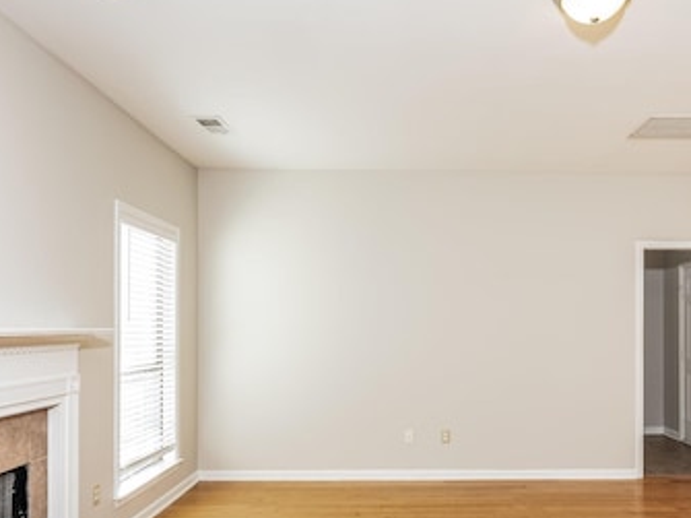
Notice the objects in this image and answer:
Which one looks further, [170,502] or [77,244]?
[170,502]

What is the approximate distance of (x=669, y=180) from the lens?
4680 mm

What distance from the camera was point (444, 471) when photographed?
4.54 meters

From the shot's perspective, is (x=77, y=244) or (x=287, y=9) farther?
(x=77, y=244)

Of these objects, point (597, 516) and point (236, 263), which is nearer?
point (597, 516)

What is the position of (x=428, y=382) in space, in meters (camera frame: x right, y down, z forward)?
(0.75, 1.10, 4.67)

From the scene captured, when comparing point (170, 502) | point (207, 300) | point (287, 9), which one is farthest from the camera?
point (207, 300)

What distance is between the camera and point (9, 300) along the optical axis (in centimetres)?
270

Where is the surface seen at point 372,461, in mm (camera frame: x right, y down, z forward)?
(253, 1788, 4630)

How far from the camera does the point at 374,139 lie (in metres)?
4.12

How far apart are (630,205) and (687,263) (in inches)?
75.9

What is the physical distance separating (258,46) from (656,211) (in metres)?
3.68

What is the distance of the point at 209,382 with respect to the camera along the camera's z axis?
4.84 m

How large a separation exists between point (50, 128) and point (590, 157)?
368 centimetres

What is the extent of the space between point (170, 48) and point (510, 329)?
3287mm

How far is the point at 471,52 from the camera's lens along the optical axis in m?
2.80

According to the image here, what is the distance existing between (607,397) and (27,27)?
464cm

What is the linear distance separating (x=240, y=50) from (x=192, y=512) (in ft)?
10.2

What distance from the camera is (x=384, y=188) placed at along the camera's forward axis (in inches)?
194

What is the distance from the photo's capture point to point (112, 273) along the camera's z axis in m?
3.58

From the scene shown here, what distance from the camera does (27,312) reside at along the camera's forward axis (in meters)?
2.82

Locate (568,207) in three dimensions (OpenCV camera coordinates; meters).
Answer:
(2.00, -0.44, 4.74)

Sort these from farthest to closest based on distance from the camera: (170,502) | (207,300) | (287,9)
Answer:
1. (207,300)
2. (170,502)
3. (287,9)
